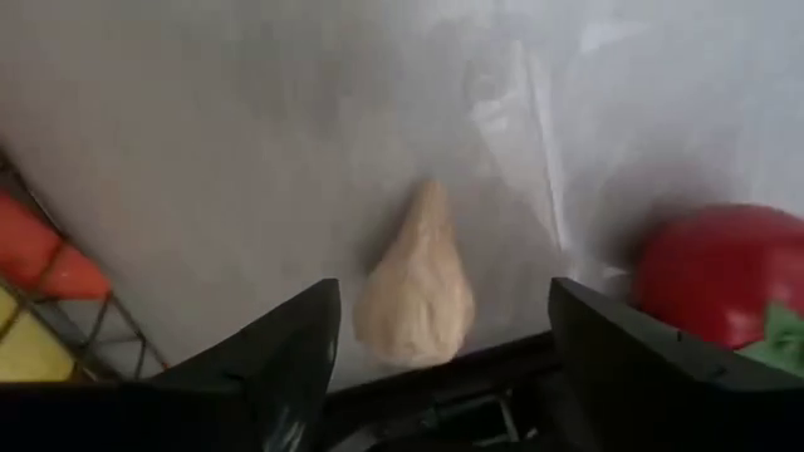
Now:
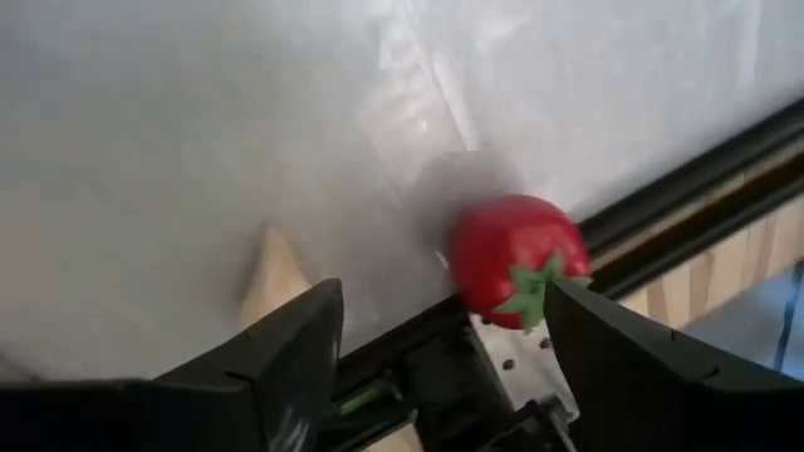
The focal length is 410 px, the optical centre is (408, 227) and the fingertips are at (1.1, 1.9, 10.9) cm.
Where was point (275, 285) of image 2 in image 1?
[425, 256]
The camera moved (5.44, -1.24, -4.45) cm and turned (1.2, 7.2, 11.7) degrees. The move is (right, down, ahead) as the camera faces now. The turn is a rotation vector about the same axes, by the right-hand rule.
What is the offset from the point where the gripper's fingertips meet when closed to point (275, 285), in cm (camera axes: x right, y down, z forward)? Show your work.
Same point in image 1: (425, 256)
Lens distortion: small
Without the rotation = (425, 256) rotated by (-1.2, -7.2, -11.7) degrees = (380, 266)
Disparity in x = 380 - 275 = 105 px
Pixels from centre = 380 - 408 = -28 px
Depth = (focal length × move right - pixels from centre × move ahead) / disparity = (410 × 5.44 - (-28) × (-4.45)) / 105 = (2230.4 - 124.6) / 105 = 2105.8 / 105 = 20.1 cm
Right of the camera = (x - centre x) × depth / focal length = (275 - 408) × 20.1 / 410 = -6.5 cm
Down from the camera = (y - centre y) × depth / focal length = (285 - 227) × 20.1 / 410 = 2.8 cm
Offset = (right, down, depth) - fingertips = (-6.5, 2.8, 20.1) - (1.1, 1.9, 10.9) = (-7.6, 0.9, 9.2) cm
If I closed now, would that point be between the fingertips? no
